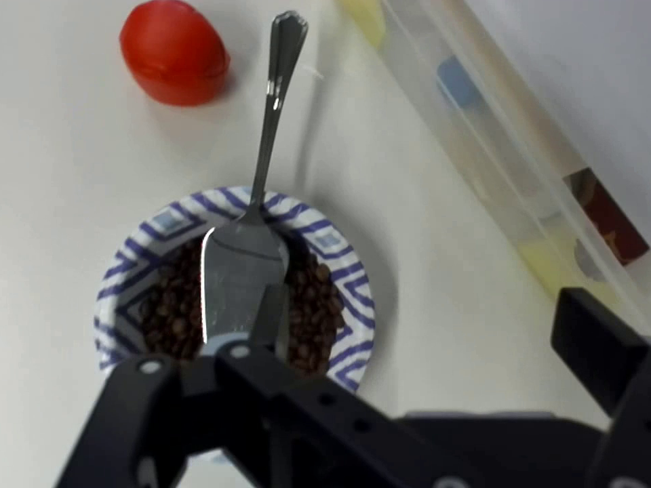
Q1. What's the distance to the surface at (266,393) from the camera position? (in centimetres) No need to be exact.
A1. 10 cm.

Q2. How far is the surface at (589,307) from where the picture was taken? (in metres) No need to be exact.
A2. 0.14 m.

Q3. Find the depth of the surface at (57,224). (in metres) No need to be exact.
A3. 0.30 m.

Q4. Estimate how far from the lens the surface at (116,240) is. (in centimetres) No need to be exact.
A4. 30 cm.

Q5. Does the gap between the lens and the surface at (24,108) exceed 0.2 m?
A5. Yes.

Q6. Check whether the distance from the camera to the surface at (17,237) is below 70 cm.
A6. Yes.

